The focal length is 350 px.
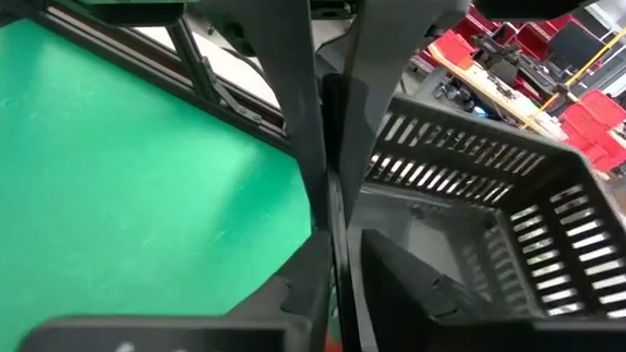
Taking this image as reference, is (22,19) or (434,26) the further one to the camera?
(22,19)

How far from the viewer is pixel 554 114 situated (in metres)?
2.809

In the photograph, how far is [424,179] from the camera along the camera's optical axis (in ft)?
0.712

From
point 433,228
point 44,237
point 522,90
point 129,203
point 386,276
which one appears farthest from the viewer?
point 522,90

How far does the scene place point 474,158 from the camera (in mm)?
208

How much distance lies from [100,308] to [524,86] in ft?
12.034

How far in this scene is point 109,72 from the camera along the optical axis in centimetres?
41.2

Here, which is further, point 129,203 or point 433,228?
point 129,203

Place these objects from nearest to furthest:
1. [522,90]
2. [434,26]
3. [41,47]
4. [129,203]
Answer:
1. [434,26]
2. [129,203]
3. [41,47]
4. [522,90]

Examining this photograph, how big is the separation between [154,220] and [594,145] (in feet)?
9.558

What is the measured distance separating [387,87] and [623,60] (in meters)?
5.226

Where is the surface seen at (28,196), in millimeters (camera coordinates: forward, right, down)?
(272, -222, 16)

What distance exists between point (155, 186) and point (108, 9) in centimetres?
24.5

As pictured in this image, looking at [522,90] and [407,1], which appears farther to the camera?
[522,90]

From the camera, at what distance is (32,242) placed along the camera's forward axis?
0.252 meters

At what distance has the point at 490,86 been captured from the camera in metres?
2.296

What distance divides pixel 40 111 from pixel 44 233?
135mm

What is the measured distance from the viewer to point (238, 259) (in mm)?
339

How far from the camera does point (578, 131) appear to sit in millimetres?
2388

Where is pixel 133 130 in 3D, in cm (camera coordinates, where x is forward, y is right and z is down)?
(37.5, -19.1, -4.9)

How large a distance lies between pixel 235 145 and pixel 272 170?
5.6 cm

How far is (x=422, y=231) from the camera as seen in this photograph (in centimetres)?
20.0

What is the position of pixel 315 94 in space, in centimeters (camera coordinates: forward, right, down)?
(10.3, 0.1, -2.3)
